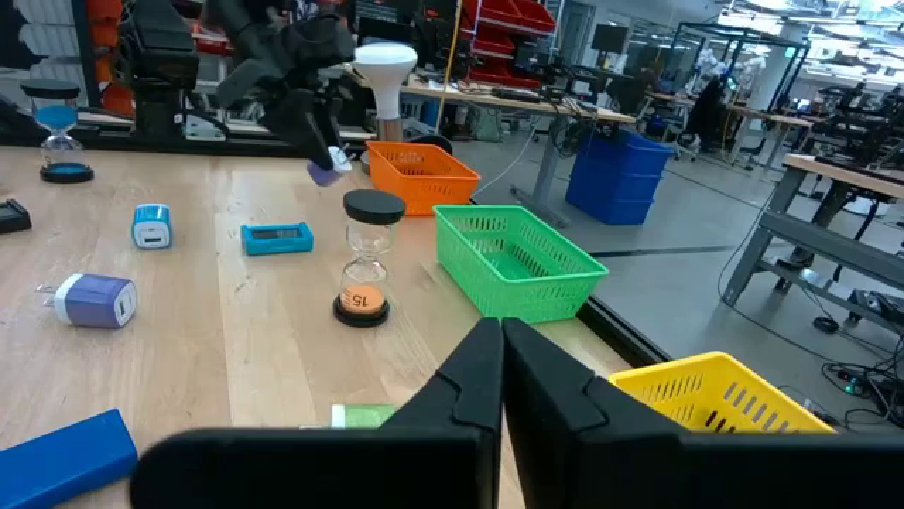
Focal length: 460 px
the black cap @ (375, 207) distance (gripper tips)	9.6 in
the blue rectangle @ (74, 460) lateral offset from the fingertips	7.5 in to the left
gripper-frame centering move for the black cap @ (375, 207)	2.7 in to the left; 1.1 in down
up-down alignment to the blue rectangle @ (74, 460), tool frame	4.3 in down
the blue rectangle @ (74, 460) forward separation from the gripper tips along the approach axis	2.8 in
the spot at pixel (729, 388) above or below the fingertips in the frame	below
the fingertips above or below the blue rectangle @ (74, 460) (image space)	above
